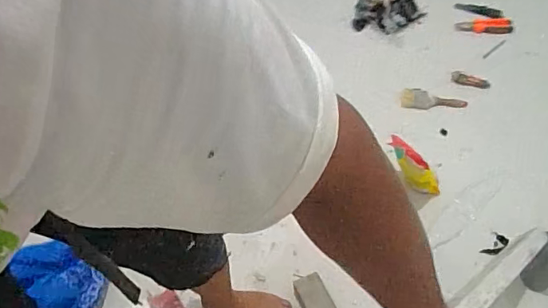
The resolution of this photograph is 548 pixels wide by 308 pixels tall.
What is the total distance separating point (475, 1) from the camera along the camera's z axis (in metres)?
1.762

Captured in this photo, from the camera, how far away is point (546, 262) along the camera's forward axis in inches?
38.52

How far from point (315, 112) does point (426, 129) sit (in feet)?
3.998

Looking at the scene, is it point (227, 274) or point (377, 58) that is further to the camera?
point (377, 58)

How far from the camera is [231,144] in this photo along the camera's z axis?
231 millimetres

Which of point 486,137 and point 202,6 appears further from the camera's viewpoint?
point 486,137

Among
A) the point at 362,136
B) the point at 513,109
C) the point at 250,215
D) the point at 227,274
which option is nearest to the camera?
the point at 250,215

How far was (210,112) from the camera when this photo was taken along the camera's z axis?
0.673 ft

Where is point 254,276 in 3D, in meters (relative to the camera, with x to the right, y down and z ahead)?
(-0.048, 0.309, 1.176)

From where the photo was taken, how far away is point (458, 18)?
1706 mm

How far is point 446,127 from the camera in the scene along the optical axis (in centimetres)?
141.2

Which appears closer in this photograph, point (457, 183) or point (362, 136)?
point (362, 136)

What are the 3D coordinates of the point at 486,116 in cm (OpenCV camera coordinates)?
(66.0, -11.3, 144.1)

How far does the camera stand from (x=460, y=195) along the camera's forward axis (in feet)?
4.158

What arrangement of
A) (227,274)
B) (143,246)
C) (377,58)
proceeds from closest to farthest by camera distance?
(143,246) < (227,274) < (377,58)

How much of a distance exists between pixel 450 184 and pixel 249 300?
63.6cm

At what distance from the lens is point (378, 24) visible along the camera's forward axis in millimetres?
1689

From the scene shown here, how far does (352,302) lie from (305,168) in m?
0.934

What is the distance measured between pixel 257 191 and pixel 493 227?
3.625ft

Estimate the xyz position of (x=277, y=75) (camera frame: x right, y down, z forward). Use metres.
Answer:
(0.003, -0.039, 0.248)

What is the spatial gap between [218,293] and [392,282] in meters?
0.831

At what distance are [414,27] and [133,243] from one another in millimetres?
1274

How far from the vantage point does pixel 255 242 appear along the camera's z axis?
1.249 metres
